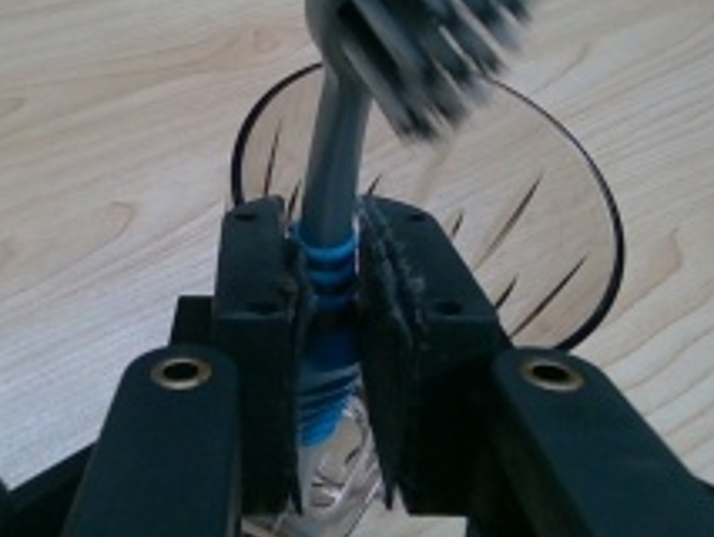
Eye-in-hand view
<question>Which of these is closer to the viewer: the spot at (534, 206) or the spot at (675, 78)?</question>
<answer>the spot at (534, 206)</answer>
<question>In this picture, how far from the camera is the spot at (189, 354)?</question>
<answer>approximately 7.5 centimetres</answer>
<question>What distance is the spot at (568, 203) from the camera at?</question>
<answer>approximately 16.0 centimetres</answer>
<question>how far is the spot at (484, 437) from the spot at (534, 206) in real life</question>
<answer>approximately 10.4 centimetres</answer>
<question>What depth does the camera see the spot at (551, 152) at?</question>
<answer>approximately 16.3 centimetres</answer>
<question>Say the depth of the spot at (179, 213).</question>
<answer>approximately 24.7 centimetres</answer>
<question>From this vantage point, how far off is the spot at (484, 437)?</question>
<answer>approximately 7.8 centimetres</answer>
